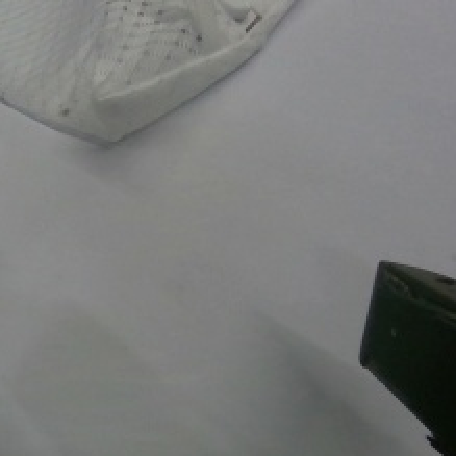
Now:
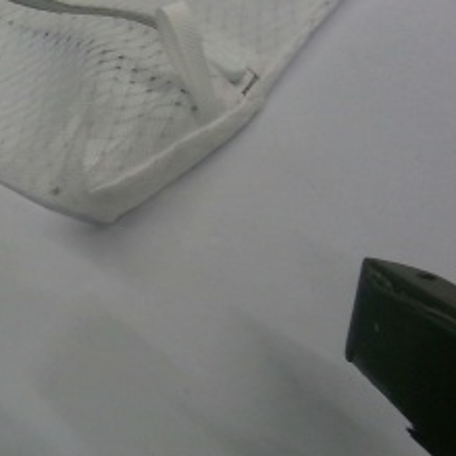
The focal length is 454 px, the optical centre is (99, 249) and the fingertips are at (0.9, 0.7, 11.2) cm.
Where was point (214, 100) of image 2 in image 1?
[218, 33]
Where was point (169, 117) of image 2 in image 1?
[175, 42]
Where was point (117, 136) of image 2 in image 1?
[126, 57]
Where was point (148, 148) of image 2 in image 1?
[154, 68]
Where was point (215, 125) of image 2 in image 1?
[218, 56]
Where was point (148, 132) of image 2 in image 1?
[155, 53]
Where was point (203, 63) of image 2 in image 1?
[209, 1]
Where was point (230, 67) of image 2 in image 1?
[234, 5]
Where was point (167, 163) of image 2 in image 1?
[171, 86]
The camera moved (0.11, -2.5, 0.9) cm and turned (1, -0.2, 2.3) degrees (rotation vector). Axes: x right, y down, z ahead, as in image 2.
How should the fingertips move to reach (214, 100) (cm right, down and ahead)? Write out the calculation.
In image 1: (218, 33)
Lens distortion: small
With the camera's turn undone = (218, 33) rotated by (-1, 0.2, -2.3) degrees = (210, 38)
Disparity in y = 38 - 100 = -62 px
Pixels from centre = 38 - 249 = -211 px
Depth = (focal length × move down - pixels from centre × move ahead) / disparity = (454 × (-2.5) - (-211) × 0.9) / (-62) = (-1135 - (-189.9)) / (-62) = -945.1 / (-62) = 15.2 cm
Right of the camera = (x - centre x) × depth / focal length = (214 - 99) × 15.2 / 454 = 3.9 cm
Down from the camera = (y - centre y) × depth / focal length = (100 - 249) × 15.2 / 454 = -5.0 cm
Offset = (right, down, depth) - fingertips = (3.9, -5.0, 15.2) - (0.9, 0.7, 11.2) = (3.0, -5.7, 4.0) cm
Between the fingers? no
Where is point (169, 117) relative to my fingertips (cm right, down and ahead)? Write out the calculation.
In image 1: (175, 42)
Lens distortion: small
With the camera's turn undone = (175, 42) rotated by (-1, 0.2, -2.3) degrees = (168, 48)
Disparity in y = 48 - 117 = -69 px
Pixels from centre = 48 - 249 = -201 px
Depth = (focal length × move down - pixels from centre × move ahead) / disparity = (454 × (-2.5) - (-201) × 0.9) / (-69) = (-1135 - (-180.9)) / (-69) = -954.1 / (-69) = 13.8 cm
Right of the camera = (x - centre x) × depth / focal length = (169 - 99) × 13.8 / 454 = 2.1 cm
Down from the camera = (y - centre y) × depth / focal length = (117 - 249) × 13.8 / 454 = -4.0 cm
Offset = (right, down, depth) - fingertips = (2.1, -4.0, 13.8) - (0.9, 0.7, 11.2) = (1.2, -4.7, 2.6) cm
Between the fingers? no
